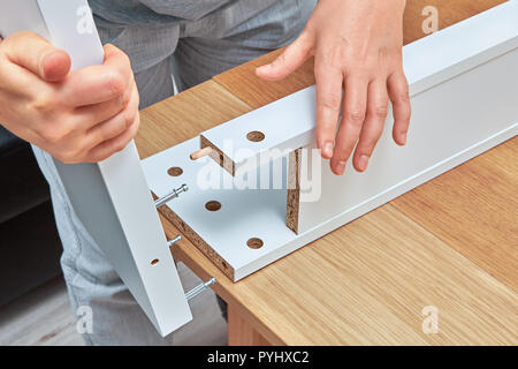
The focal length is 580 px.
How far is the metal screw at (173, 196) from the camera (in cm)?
59.0
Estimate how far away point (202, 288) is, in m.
0.586
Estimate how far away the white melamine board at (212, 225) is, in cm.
62.4
